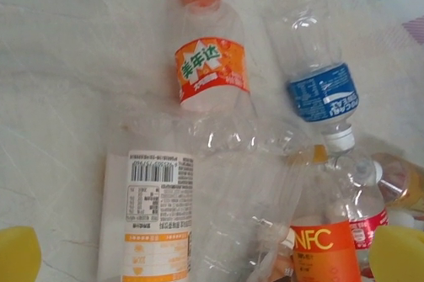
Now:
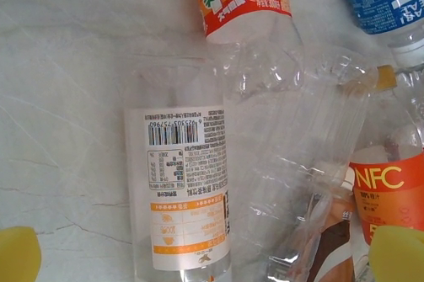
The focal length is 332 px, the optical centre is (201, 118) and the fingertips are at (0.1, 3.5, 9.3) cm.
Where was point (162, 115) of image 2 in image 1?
[145, 156]
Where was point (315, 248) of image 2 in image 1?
out of view
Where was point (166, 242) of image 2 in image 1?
[136, 271]
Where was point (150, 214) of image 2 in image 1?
[122, 246]
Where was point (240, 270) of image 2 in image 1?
out of view
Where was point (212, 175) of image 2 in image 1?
[181, 213]
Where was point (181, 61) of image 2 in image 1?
[163, 115]
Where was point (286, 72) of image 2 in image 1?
[245, 135]
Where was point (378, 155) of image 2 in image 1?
[312, 220]
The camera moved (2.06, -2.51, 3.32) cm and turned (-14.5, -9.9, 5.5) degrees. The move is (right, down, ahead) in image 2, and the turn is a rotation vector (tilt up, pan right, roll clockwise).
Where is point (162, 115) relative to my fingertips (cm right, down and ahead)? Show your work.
Match in image 1: (145, 156)
Lens distortion: small
With the camera's turn undone = (145, 156) rotated by (14.5, 9.9, -5.5) degrees = (203, 74)
Parallax in x = 203 − 162 = 41 px
Pixels from centre = 203 − 201 = 2 px
Depth = (focal length × move right − pixels from centre × move ahead) ÷ parallax = (332 × 2.06 − 2 × 3.32) ÷ 41 = (683.92 − 6.64) ÷ 41 = 677.28 ÷ 41 = 16.5 cm
Right of the camera = (x − centre x) × depth ÷ focal length = (162 − 201) × 16.5 ÷ 332 = -1.9 cm
Down from the camera = (y − centre y) × depth ÷ focal length = (115 − 118) × 16.5 ÷ 332 = -0.1 cm
Offset = (right, down, depth) − fingertips = (-1.9, -0.1, 16.5) − (0.1, 3.5, 9.3) = (-2.0, -3.6, 7.2) cm
Between the fingers? no
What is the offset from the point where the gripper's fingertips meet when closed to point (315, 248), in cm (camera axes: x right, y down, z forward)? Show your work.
Match in image 1: out of view, so can't triangulate
Depth by eye ≈ 23.1 cm
Right of the camera = (x − centre x) × depth ÷ focal length = (315 − 201) × 23.1 ÷ 332 = 7.9 cm
Down from the camera = (y − centre y) × depth ÷ focal length = (248 − 118) × 23.1 ÷ 332 = 9.0 cm
Offset = (right, down, depth) − fingertips = (7.9, 9.0, 23.1) − (0.1, 3.5, 9.3) = (7.8, 5.5, 13.8) cm
Between the fingers? no
